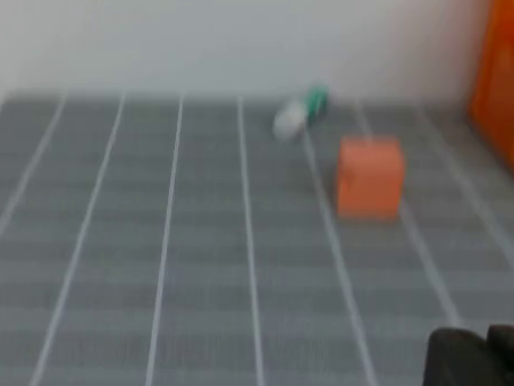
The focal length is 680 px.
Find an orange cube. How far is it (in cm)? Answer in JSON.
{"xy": [371, 177], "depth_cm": 42.8}
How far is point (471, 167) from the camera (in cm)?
51.0
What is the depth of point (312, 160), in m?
0.516
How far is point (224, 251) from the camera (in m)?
0.409
